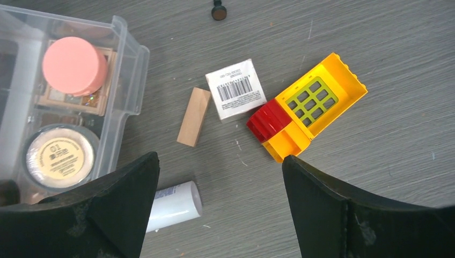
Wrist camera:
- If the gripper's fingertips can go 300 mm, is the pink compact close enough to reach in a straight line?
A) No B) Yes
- B) Yes
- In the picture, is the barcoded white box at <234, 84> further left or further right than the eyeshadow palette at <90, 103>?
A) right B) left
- A) right
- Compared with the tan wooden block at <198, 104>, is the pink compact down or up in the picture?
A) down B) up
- B) up
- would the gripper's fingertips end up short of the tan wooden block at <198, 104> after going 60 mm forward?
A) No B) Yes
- B) Yes
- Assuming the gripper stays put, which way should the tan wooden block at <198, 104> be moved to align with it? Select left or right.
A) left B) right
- B) right
